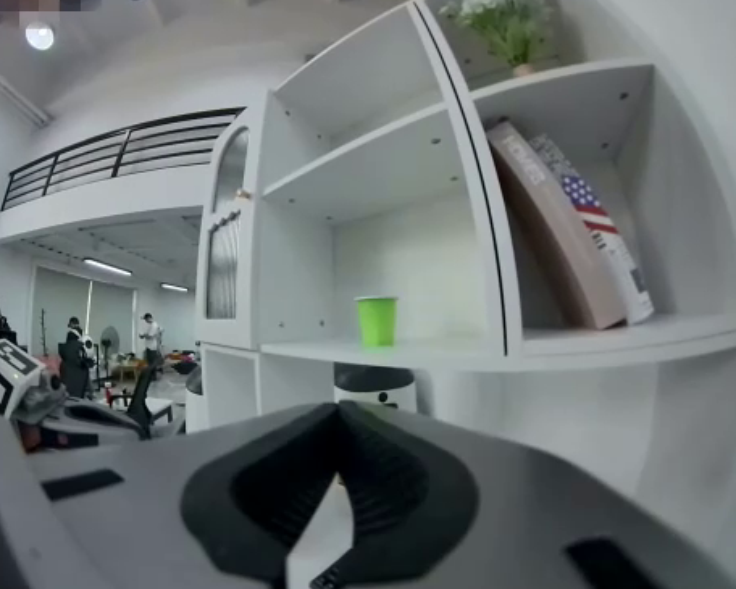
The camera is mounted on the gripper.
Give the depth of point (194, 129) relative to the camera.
1.995 metres, roughly.
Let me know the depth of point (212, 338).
0.521 metres from the camera.
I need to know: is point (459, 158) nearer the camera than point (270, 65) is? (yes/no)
Yes.
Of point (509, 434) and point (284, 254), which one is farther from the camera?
Point (509, 434), I'd say.
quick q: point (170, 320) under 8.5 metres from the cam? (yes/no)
Yes.
